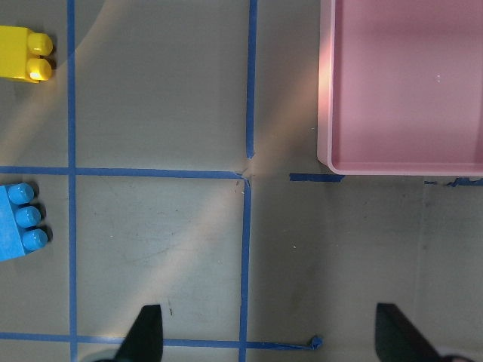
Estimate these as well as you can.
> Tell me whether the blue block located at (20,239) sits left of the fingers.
yes
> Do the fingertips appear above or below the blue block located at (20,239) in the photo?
below
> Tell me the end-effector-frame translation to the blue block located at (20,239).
left: 30.4 centimetres, then down: 4.9 centimetres, then forward: 28.7 centimetres
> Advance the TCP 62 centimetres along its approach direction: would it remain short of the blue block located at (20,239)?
no
